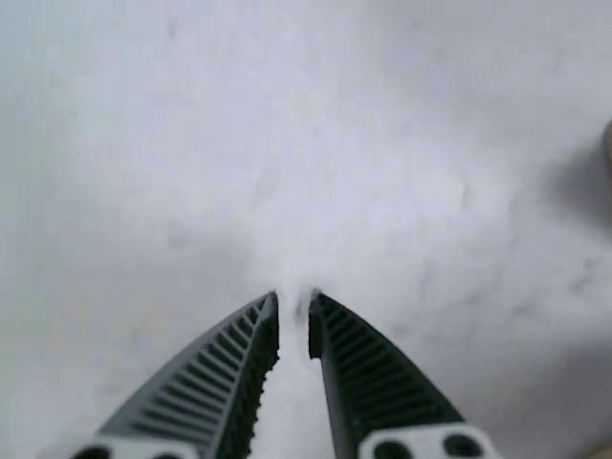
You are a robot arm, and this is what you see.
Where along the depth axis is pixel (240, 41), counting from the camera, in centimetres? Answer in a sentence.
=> It's 18 centimeters away.
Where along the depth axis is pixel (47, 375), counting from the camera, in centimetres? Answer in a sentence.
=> It's roughly 16 centimeters from the lens.
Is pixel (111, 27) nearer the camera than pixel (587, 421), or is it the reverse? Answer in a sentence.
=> Pixel (587, 421) is closest.
